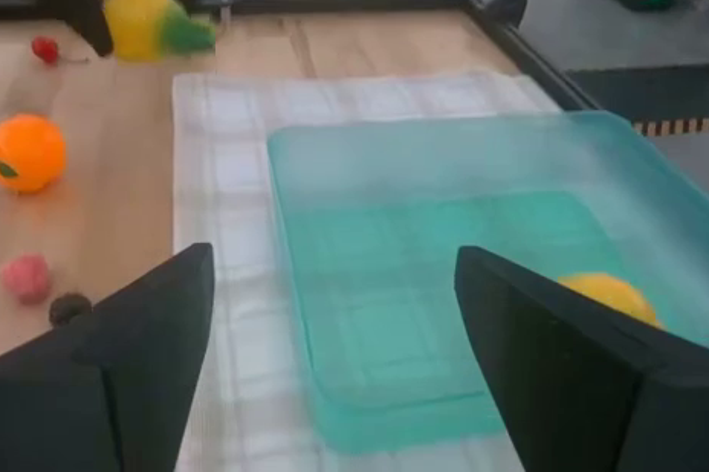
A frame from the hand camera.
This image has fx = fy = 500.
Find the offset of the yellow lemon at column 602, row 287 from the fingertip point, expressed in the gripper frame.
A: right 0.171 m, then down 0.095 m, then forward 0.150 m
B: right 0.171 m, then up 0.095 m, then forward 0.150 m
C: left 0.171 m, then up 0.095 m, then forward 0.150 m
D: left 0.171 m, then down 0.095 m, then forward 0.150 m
A
